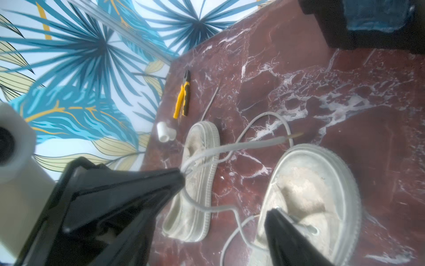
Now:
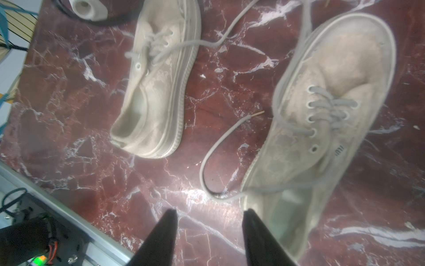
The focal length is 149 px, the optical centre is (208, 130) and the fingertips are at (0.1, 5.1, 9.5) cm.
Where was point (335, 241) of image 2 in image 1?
out of view
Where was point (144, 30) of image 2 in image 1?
[186, 154]
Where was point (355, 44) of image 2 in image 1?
[306, 174]
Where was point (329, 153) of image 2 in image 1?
out of view
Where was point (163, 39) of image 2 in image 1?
[193, 161]
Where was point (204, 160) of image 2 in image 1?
[223, 251]
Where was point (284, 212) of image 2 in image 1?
out of view
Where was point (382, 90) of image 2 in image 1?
[339, 220]
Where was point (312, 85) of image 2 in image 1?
[277, 206]
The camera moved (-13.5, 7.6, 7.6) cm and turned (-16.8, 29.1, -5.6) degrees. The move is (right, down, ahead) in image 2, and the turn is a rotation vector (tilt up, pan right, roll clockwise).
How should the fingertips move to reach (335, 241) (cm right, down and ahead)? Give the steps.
Same point in image 1: out of view, so can't triangulate
Depth ≈ 17.9 cm
Right of the camera ≈ 15.2 cm
Down from the camera ≈ 12.3 cm
Offset = (right, down, depth) - fingertips = (15.2, 12.3, 17.9) - (0.1, 5.1, 9.5) = (15.1, 7.2, 8.4) cm
Between the fingers? no
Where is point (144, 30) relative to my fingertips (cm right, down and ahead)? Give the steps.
Same point in image 1: (186, 154)
Lens distortion: small, but non-square pixels can throw off triangulation
Depth ≈ 21.8 cm
Right of the camera ≈ -9.4 cm
Down from the camera ≈ -13.6 cm
Offset = (right, down, depth) - fingertips = (-9.4, -13.6, 21.8) - (0.1, 5.1, 9.5) = (-9.5, -18.7, 12.3) cm
Between the fingers? no
